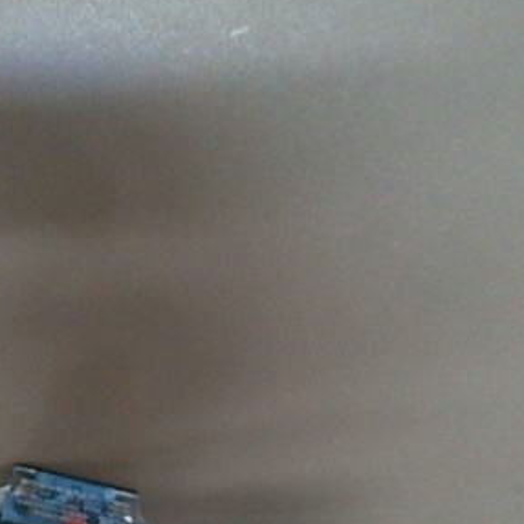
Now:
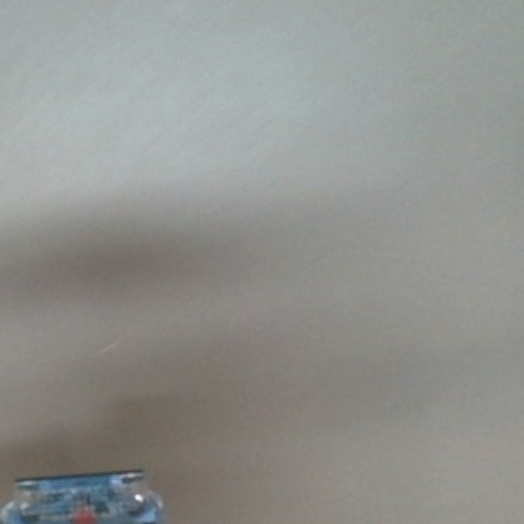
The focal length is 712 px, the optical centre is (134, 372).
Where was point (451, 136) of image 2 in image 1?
out of view
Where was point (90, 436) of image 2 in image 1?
[176, 217]
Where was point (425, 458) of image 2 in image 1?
out of view
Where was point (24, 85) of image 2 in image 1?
out of view
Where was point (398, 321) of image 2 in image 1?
out of view
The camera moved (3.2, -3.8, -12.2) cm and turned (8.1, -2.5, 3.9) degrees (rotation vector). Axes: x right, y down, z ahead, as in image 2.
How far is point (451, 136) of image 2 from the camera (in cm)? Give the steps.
Match in image 1: out of view, so can't triangulate
Depth by eye ≈ 25.5 cm
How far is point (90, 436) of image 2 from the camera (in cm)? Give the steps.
Match in image 1: (176, 217)
Lens distortion: small
With the camera's turn undone = (176, 217) rotated by (-8.1, 2.5, -3.9) degrees = (199, 316)
Disparity in y = 316 - 436 = -120 px
Pixels from centre = 316 - 372 = -56 px
Depth = (focal length · move down - pixels from centre · move ahead) / disparity = (712 · (-3.8) - (-56) · (-12.2)) / (-120) = (-2705.6 - 683.2) / (-120) = -3388.8 / (-120) = 28.2 cm
